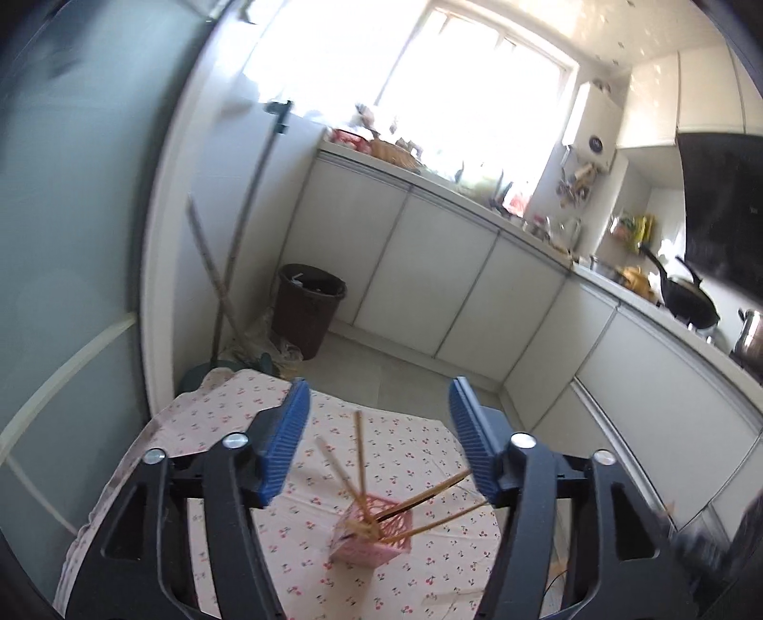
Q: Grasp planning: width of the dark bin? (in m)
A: Best guess: 0.212 m.
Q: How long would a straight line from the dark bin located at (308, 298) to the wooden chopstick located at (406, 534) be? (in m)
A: I'd say 0.792 m.
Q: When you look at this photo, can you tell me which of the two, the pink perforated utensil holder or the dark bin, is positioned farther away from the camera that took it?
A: The dark bin is the farther one.
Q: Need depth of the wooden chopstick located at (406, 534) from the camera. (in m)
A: The depth is 0.273 m.
